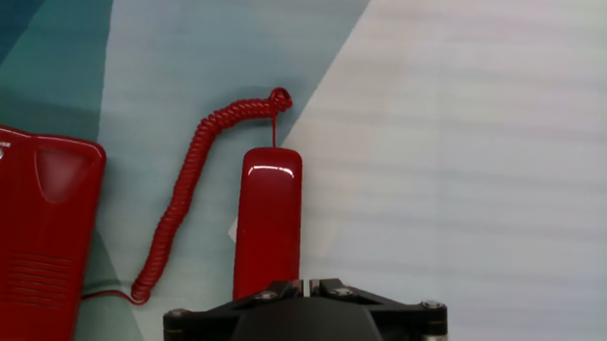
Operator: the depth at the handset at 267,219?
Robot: Estimated at 315mm.
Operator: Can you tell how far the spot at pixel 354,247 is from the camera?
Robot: That's 350mm.
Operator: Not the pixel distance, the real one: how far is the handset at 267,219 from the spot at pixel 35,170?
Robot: That's roughly 168mm.
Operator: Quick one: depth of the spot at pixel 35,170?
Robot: Maybe 311mm.
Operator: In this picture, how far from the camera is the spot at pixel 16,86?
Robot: Looks like 335mm.
